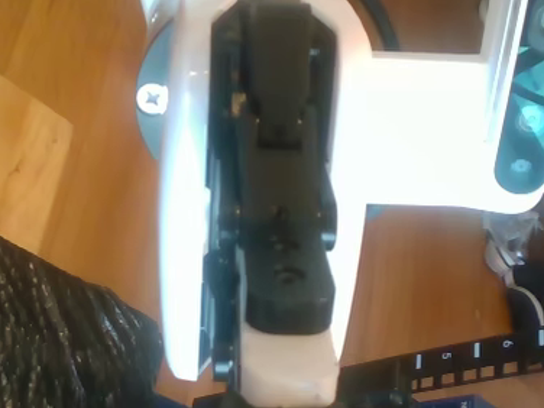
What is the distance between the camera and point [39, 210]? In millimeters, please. Somewhere near 716 millimeters.
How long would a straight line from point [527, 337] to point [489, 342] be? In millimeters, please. About 25 millimeters apart.
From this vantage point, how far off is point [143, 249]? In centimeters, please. About 187.7 centimeters.
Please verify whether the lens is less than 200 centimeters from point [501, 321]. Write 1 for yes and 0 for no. 0
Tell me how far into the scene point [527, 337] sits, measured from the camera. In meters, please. 0.545 meters or so.
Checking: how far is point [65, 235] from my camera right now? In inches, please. Maybe 68.1 inches.
